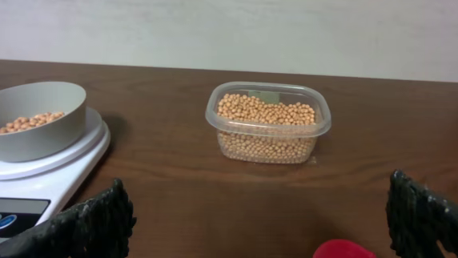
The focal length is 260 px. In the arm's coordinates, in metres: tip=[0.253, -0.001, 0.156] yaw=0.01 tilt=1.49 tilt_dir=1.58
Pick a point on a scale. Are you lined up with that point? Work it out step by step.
Scale: pixel (41, 182)
Going straight down, the gripper lands: below the image
Error right in the image ~ -0.223 m
Error up in the image ~ 0.136 m
Image right, in the arm's axes = (cos(yaw), sin(yaw)) = (cos(0.01), sin(0.01)) = (1.000, 0.010)
Image up, in the arm's axes = (-sin(yaw), cos(yaw)) = (-0.010, 1.000)
Move = error right * image right + error up * image up = -0.223 * (1.000, 0.010) + 0.136 * (-0.010, 1.000) = (-0.224, 0.134) m
New position = tip + move = (0.253, -0.001) + (-0.224, 0.134) = (0.029, 0.133) m
Length of the move = sqrt((-0.224)**2 + 0.134**2) = 0.261 m
Lined up (within 0.02 m)? 0.261 >= 0.02, so no
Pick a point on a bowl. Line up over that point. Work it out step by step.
Bowl: pixel (28, 100)
Going straight down, the gripper lands: below the image
Error right in the image ~ -0.288 m
Error up in the image ~ 0.228 m
Image right, in the arm's axes = (cos(yaw), sin(yaw)) = (cos(0.01), sin(0.01)) = (1.000, 0.010)
Image up, in the arm's axes = (-sin(yaw), cos(yaw)) = (-0.010, 1.000)
Move = error right * image right + error up * image up = -0.288 * (1.000, 0.010) + 0.228 * (-0.010, 1.000) = (-0.290, 0.225) m
New position = tip + move = (0.253, -0.001) + (-0.290, 0.225) = (-0.037, 0.224) m
Length of the move = sqrt((-0.290)**2 + 0.225**2) = 0.367 m
Lined up before the move (within 0.02 m)? 0.367 >= 0.02, so no
